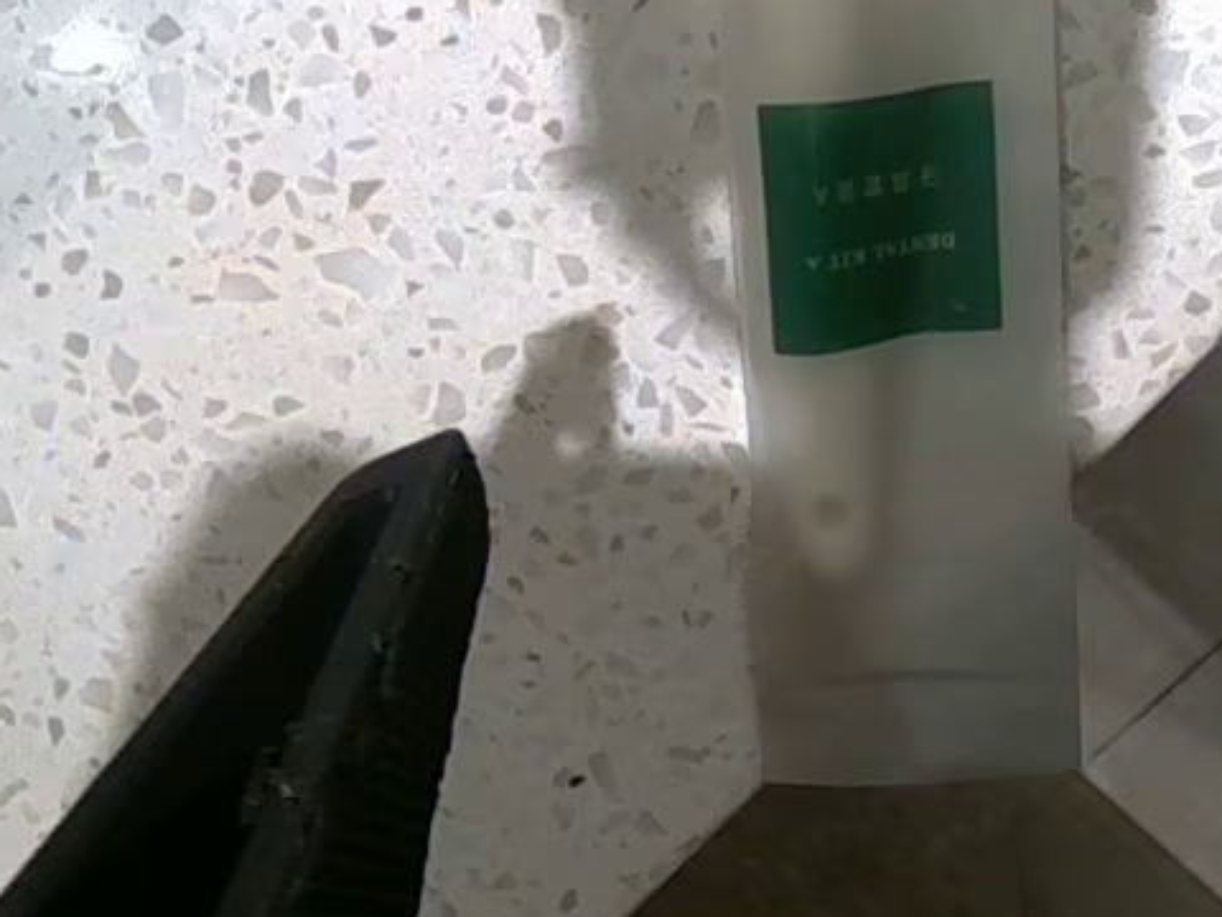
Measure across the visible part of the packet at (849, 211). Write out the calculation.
Real size ≈ 3.7 cm
Edge pixels: (734, 218), (1059, 200)
Apparent size = √((1059 − 734)² + (218 − 200)²) = 325 px
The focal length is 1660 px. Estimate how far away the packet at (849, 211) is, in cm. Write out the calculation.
Distance = focal length × real size ÷ apparent size = 1660 × 3.7 ÷ 325 = 18.9 cm
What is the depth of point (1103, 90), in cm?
18.9
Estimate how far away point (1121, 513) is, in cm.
107.3
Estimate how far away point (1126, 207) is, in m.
0.194
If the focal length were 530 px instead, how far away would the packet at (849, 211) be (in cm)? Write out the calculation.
Distance = focal length × real size ÷ apparent size = 530 × 3.7 ÷ 325 = 6.0 cm
